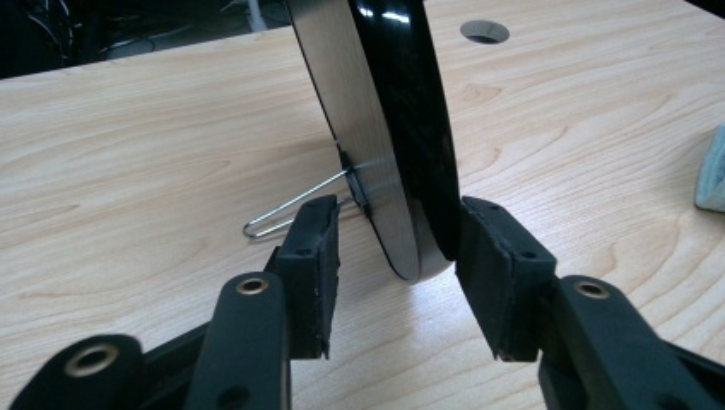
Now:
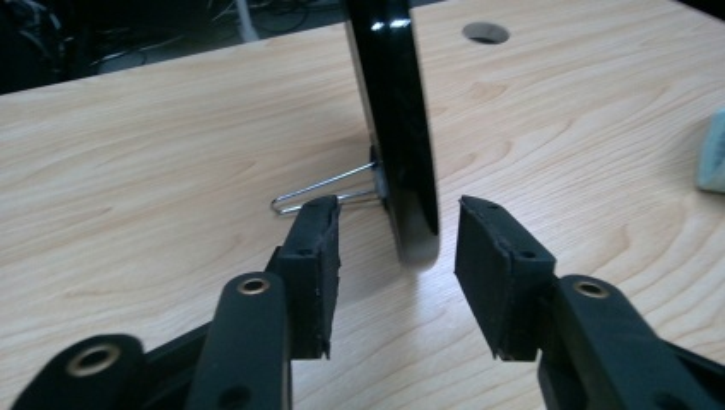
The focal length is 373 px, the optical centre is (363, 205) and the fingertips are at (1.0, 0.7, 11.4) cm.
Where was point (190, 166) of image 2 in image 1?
[163, 164]
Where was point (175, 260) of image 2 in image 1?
[137, 263]
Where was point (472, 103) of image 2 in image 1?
[463, 106]
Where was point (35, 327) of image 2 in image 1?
out of view
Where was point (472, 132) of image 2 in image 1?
[461, 137]
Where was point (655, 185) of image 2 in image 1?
[650, 201]
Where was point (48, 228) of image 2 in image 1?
[11, 224]
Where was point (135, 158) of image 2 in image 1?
[109, 153]
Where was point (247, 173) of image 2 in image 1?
[220, 173]
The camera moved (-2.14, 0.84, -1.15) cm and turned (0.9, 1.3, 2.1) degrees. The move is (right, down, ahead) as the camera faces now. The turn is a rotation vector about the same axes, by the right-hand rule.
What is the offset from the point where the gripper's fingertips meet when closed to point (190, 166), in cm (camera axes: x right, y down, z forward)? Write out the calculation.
In image 1: (163, 164)
Lens distortion: small
Without the rotation = (163, 164) rotated by (-0.9, -1.3, -2.1) degrees = (151, 177)
Shift in x = 151 - 190 = -39 px
Pixels from centre = 151 - 363 = -212 px
Depth = (focal length × move right - pixels from centre × move ahead) / shift = (373 × (-2.14) - (-212) × (-1.15)) / (-39) = (-798.22 - 243.8) / (-39) = -1042.02 / (-39) = 26.7 cm
Right of the camera = (x - centre x) × depth / focal length = (190 - 363) × 26.7 / 373 = -12.4 cm
Down from the camera = (y - centre y) × depth / focal length = (166 - 205) × 26.7 / 373 = -2.8 cm
Offset = (right, down, depth) - fingertips = (-12.4, -2.8, 26.7) - (1.0, 0.7, 11.4) = (-13.4, -3.5, 15.3) cm
Would the fingertips close on that exact spot? no
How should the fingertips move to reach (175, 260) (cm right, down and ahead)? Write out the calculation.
In image 1: (137, 263)
Lens distortion: small
Without the rotation = (137, 263) rotated by (-0.9, -1.3, -2.1) degrees = (127, 278)
Shift in x = 127 - 175 = -48 px
Pixels from centre = 127 - 363 = -236 px
Depth = (focal length × move right - pixels from centre × move ahead) / shift = (373 × (-2.14) - (-236) × (-1.15)) / (-48) = (-798.22 - 271.4) / (-48) = -1069.62 / (-48) = 22.3 cm
Right of the camera = (x - centre x) × depth / focal length = (175 - 363) × 22.3 / 373 = -11.2 cm
Down from the camera = (y - centre y) × depth / focal length = (260 - 205) × 22.3 / 373 = 3.3 cm
Offset = (right, down, depth) - fingertips = (-11.2, 3.3, 22.3) - (1.0, 0.7, 11.4) = (-12.2, 2.6, 10.9) cm
Would the fingertips close on that exact spot? no
